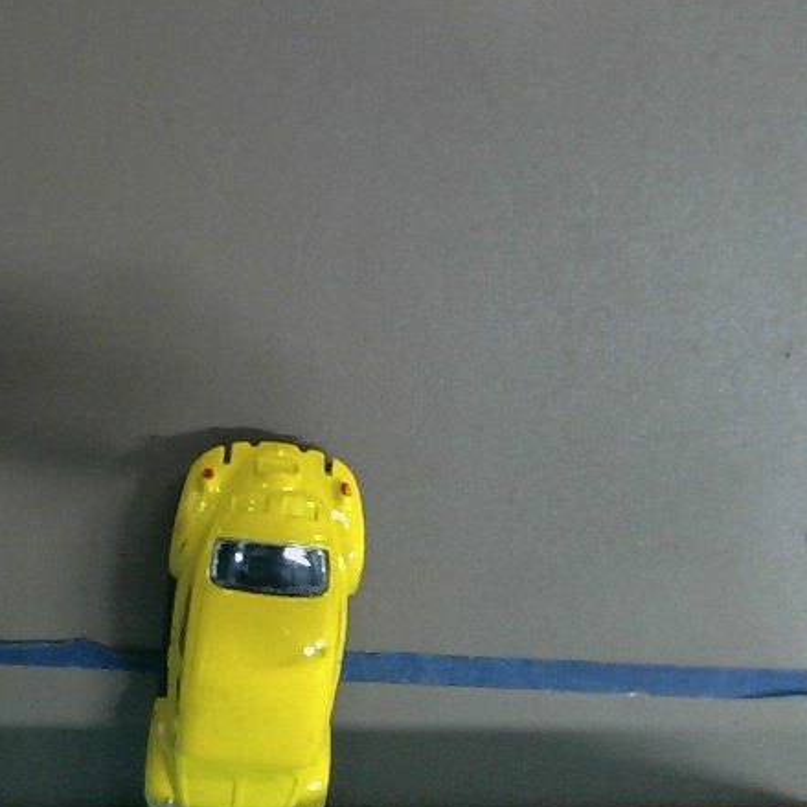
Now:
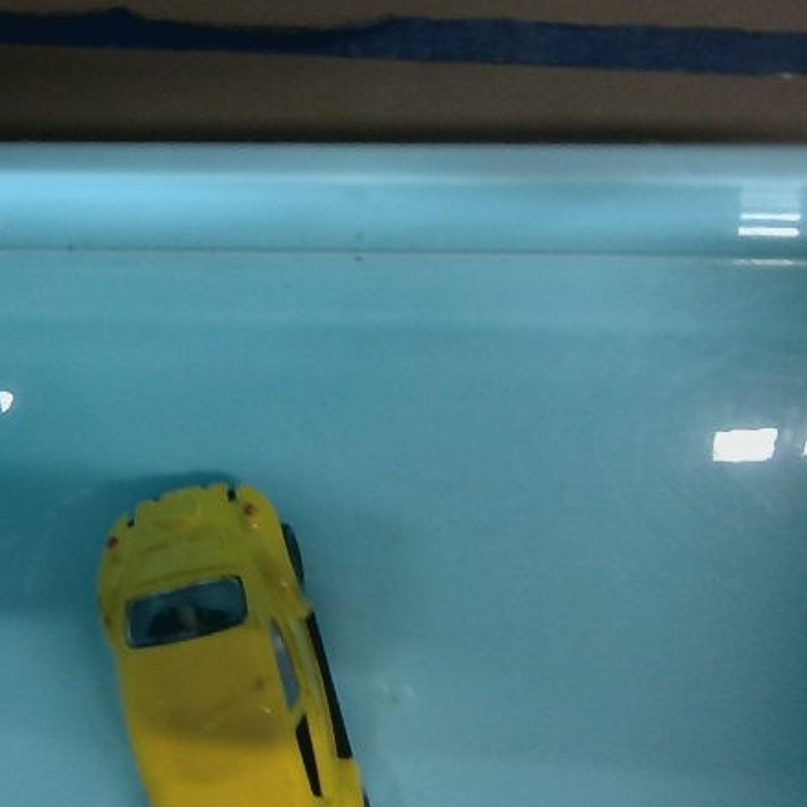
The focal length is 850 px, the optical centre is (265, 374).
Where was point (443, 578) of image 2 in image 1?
out of view
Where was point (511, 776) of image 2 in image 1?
out of view
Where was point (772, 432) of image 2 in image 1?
out of view
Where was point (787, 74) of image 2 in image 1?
[631, 692]
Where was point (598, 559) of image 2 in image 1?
out of view
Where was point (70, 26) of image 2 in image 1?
[39, 650]
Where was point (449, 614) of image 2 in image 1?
out of view
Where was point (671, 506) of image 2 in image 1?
out of view
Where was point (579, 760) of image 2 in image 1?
out of view
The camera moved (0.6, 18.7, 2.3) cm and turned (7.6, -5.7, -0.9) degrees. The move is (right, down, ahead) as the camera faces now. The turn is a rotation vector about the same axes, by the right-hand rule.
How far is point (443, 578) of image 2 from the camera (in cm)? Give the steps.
In image 1: out of view, so can't triangulate
Depth: about 20.8 cm
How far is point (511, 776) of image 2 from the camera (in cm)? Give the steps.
In image 1: out of view, so can't triangulate
Depth: about 21.2 cm
